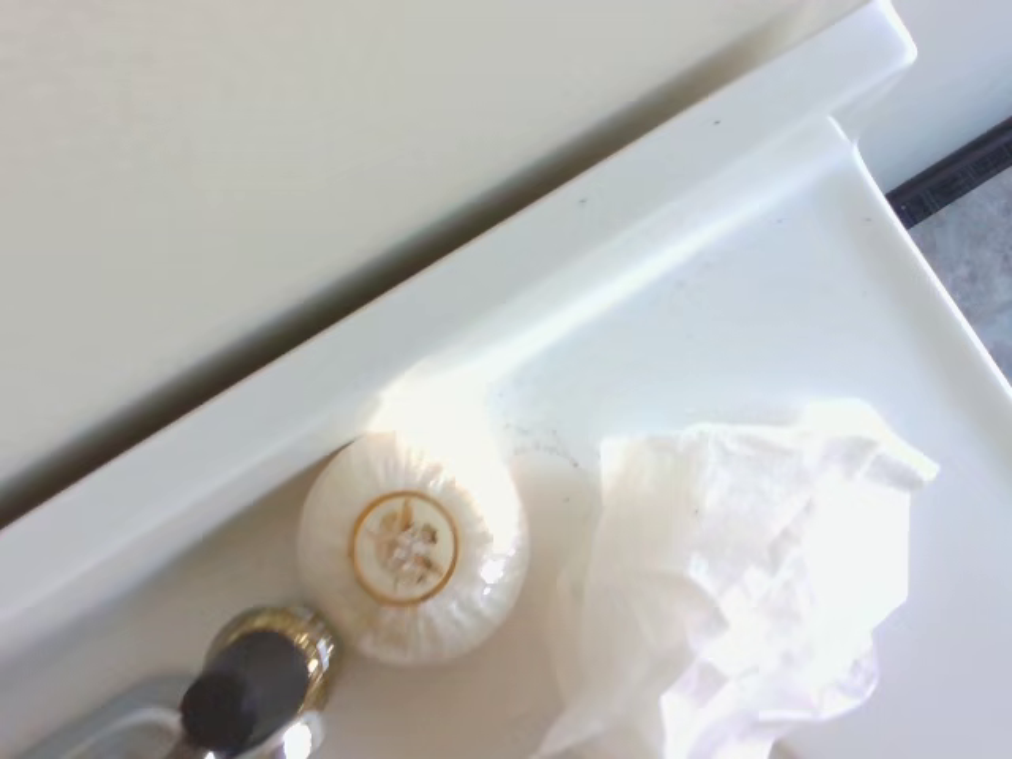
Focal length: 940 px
Input: Jaw opening for the small round wrapped soap, in metres? Digits only.
Output: 0.062
Input: What's the distance between the tissue at (743, 587) and the small round wrapped soap at (415, 546), in metres? Digits only.
Output: 0.084
